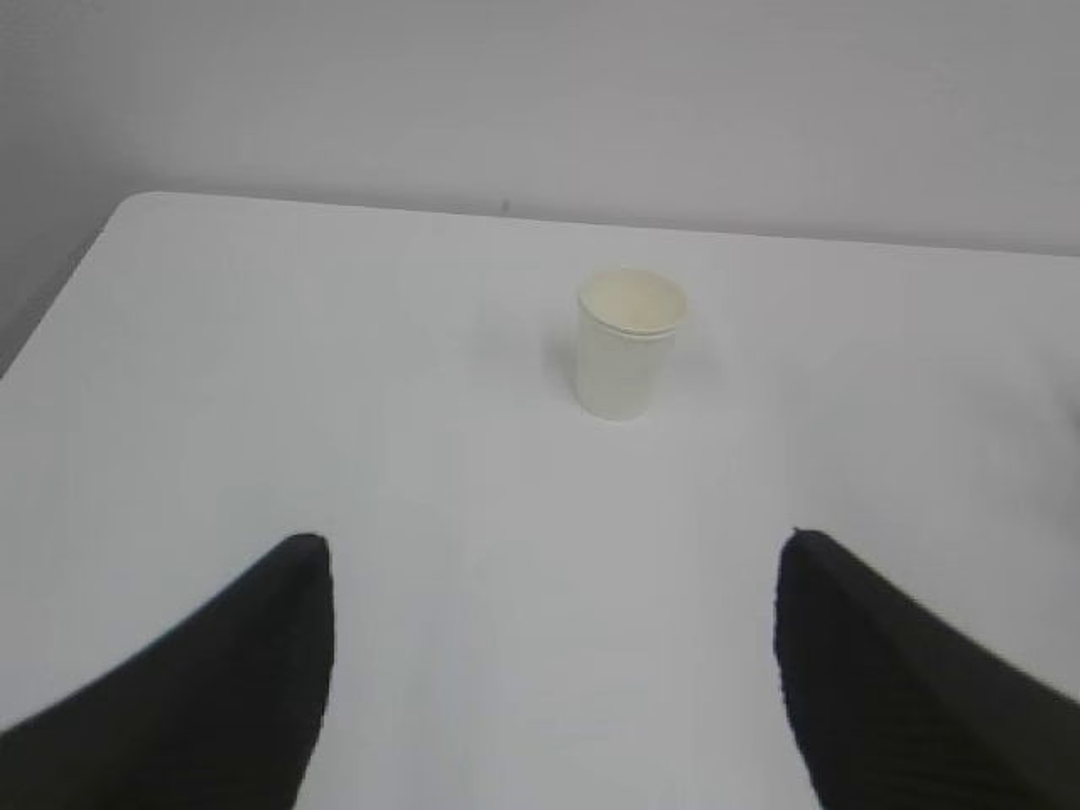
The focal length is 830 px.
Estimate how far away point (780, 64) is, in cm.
67.7
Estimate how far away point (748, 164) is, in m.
0.74
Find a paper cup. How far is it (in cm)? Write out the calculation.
Location: (631, 307)
Opposite edges: (627, 418), (634, 268)
Apparent size = √((634 − 627)² + (418 − 268)²) = 150 px
Physical size ≈ 10.2 cm
Depth = focal length × physical size / apparent size = 830 × 10.2 / 150 = 56.4 cm
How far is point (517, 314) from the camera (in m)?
0.65
